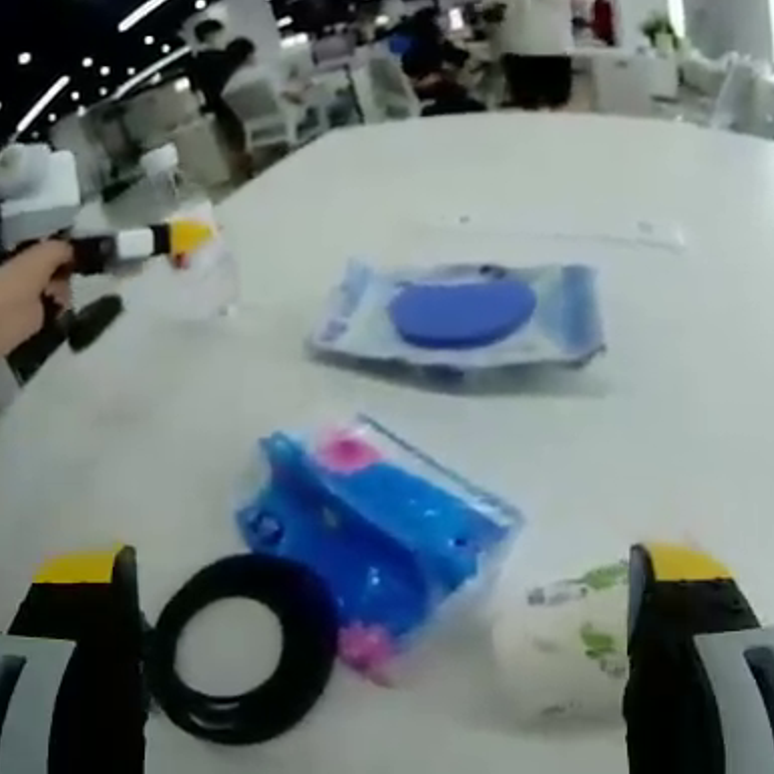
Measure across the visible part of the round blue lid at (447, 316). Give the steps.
Physical size ≈ 10.3 cm
Edges: (393, 320), (533, 310)
Size in the image = √((533 - 393)² + (320 - 310)²) = 140 px
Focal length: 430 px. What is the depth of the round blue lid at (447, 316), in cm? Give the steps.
Depth = focal length · physical size / size in the image = 430 · 10.3 / 140 = 31.6 cm
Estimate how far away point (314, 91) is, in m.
2.684
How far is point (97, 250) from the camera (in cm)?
24.9
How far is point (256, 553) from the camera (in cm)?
21.0
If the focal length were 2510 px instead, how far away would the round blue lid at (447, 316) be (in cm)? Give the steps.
Depth = focal length · physical size / size in the image = 2510 · 10.3 / 140 = 184.7 cm
